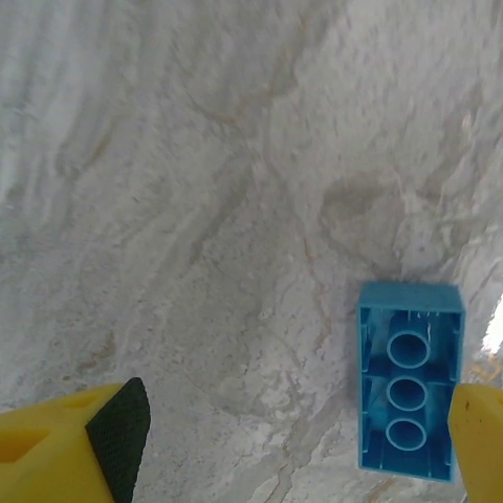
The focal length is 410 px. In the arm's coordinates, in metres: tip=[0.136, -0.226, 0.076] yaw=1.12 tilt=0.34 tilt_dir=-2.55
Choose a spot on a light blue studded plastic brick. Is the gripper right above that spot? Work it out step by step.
Light blue studded plastic brick: at (411, 324)
Spot straight below the gripper: (346, 300)
Offset right in the picture ~ 0.024 m
Offset up in the picture ~ 0.001 m
Picture right, in the arm's axes = (cos(yaw), sin(yaw)) = (cos(1.12), sin(1.12)) = (0.436, 0.900)
Picture up, in the arm's axes = (-sin(yaw), cos(yaw)) = (-0.900, 0.436)
Move = offset right * picture right + offset up * picture up = 0.024 * (0.436, 0.900) + 0.001 * (-0.900, 0.436) = (0.010, 0.022) m
Target = tip + move = (0.136, -0.226) + (0.010, 0.022) = (0.146, -0.204) m
Distance to move = sqrt(0.010**2 + 0.022**2) = 0.024 m
Lined up (within 0.02 m)? 0.024 >= 0.02, so no
